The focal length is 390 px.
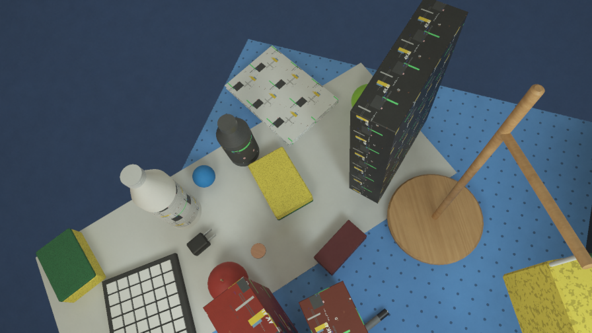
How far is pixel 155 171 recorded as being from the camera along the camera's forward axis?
0.57 m

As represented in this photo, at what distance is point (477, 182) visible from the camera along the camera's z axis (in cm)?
65.5

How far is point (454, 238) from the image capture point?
2.006 feet

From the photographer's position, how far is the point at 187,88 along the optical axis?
183.9 centimetres

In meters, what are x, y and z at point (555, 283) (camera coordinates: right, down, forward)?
(0.205, 0.092, 0.310)

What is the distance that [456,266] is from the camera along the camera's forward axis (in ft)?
2.00

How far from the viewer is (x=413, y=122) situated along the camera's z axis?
0.53m

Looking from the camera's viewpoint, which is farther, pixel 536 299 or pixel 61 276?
pixel 61 276

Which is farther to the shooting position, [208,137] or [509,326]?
[208,137]

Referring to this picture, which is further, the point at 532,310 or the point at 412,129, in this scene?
the point at 412,129

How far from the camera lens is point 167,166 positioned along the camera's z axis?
1.70m

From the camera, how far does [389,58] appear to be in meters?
0.45

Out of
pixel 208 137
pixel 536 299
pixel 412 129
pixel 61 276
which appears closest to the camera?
pixel 536 299

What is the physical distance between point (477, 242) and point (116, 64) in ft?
6.17

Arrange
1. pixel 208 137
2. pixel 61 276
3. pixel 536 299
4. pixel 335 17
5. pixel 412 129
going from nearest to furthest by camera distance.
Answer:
pixel 536 299 < pixel 412 129 < pixel 61 276 < pixel 208 137 < pixel 335 17

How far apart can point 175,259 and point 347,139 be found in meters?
0.36

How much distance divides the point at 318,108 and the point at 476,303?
412 millimetres

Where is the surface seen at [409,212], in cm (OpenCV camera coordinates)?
(18.4, 7.4, 63.5)

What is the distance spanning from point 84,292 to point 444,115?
68.9 centimetres

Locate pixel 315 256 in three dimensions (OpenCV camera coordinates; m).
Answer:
(0.031, 0.141, 0.617)

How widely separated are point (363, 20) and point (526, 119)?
1.33 metres

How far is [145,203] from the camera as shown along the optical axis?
556 mm

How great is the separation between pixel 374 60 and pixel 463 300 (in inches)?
53.81
